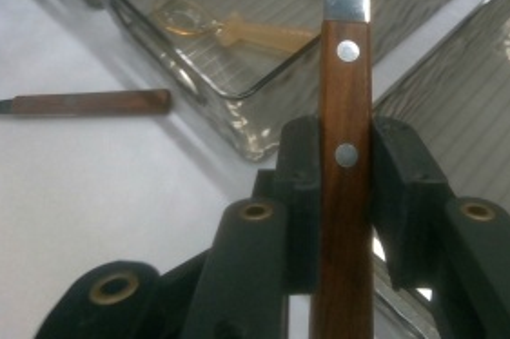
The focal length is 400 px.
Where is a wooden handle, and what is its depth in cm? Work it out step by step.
Location: (151, 100)
Edge pixels: (11, 106), (169, 101)
Size in pixels = sqrt((169 - 11)^2 + (106 - 101)^2) = 158 px
Real size ≈ 9.7 cm
Distance = focal length * real size / size in pixels = 400 * 9.7 / 158 = 24.6 cm
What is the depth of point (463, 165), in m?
0.237
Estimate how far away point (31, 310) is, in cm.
19.7
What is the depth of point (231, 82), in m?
0.262
